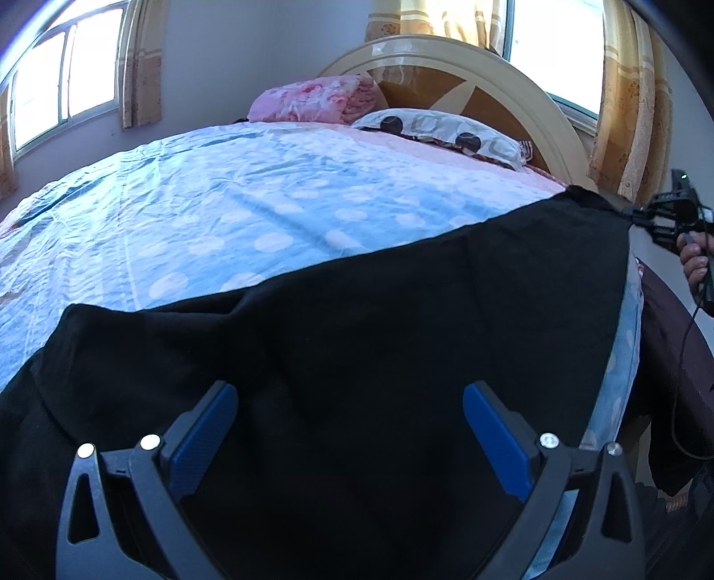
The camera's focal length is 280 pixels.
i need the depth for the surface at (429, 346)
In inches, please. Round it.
5 in
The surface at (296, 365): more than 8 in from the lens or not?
No
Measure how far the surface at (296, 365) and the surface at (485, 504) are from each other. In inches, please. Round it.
4 in
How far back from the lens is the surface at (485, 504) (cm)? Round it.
8 cm
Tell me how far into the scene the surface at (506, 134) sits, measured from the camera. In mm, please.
821 mm
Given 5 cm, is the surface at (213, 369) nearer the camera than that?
No
